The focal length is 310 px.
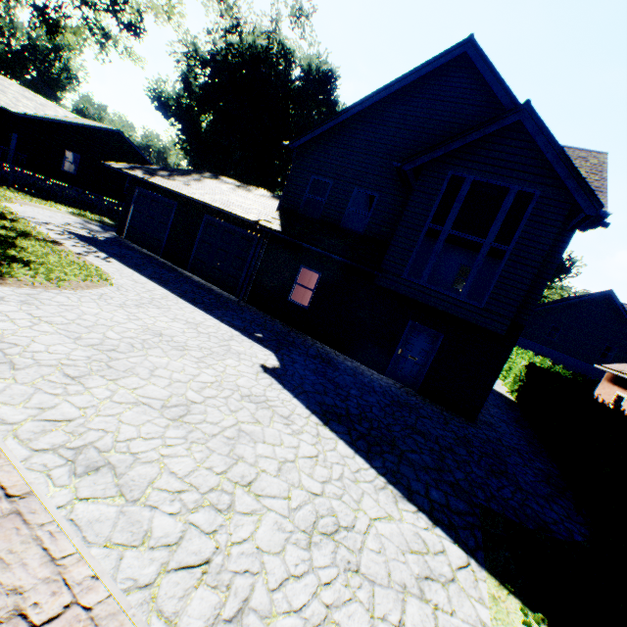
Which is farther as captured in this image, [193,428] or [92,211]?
[92,211]

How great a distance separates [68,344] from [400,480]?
6361 millimetres

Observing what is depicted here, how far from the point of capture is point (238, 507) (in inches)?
146

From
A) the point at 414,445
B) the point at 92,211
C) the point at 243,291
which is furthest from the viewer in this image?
the point at 92,211

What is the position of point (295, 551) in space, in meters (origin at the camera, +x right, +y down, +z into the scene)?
(-0.20, 2.62, 3.45)

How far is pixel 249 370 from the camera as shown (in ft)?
24.5

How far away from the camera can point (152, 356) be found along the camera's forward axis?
6.34 m

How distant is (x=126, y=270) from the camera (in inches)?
458

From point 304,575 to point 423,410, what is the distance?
7197mm

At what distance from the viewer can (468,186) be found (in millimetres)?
9352

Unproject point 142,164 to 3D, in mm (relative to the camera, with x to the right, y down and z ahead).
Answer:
(-15942, -13932, 29234)

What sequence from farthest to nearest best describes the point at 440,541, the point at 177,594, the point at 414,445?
the point at 414,445
the point at 440,541
the point at 177,594

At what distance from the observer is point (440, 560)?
412cm

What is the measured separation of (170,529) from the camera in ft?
10.3

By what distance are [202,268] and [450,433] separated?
499 inches

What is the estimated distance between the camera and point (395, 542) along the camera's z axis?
4.13 meters

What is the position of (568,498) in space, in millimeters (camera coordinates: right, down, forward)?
(6147, 4448, 7551)

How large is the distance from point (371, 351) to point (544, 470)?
5.96 m

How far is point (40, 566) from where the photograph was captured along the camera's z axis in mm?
2465

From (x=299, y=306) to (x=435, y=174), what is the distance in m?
6.78

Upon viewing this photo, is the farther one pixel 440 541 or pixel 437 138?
pixel 437 138

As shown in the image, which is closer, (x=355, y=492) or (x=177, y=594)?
(x=177, y=594)

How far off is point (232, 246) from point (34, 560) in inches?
521
